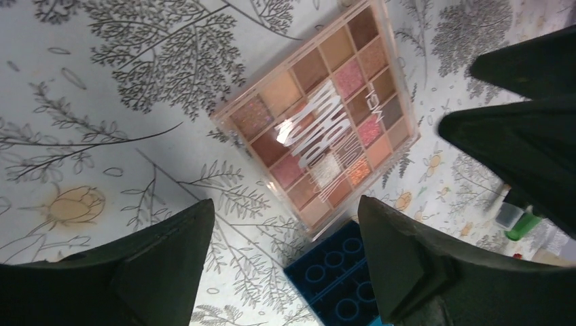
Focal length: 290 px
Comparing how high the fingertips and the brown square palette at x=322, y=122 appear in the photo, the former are lower.
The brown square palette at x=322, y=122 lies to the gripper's right.
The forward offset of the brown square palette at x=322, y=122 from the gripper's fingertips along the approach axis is 4.4 cm.
